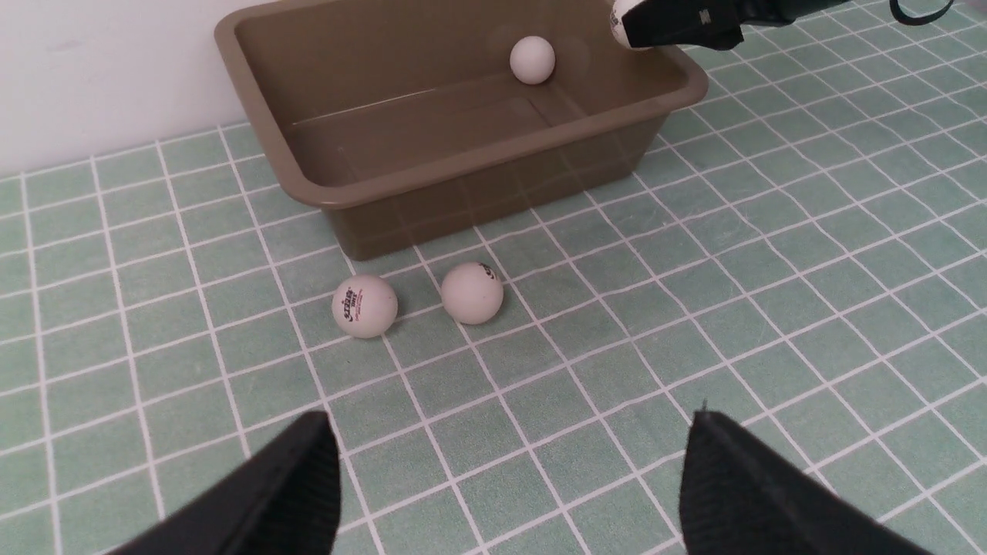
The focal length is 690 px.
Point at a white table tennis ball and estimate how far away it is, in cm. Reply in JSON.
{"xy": [471, 284], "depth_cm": 42.6}
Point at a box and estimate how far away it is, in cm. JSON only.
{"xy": [416, 143], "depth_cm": 56.6}
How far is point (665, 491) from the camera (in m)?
0.384
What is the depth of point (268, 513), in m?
0.086
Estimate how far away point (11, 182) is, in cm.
51.1
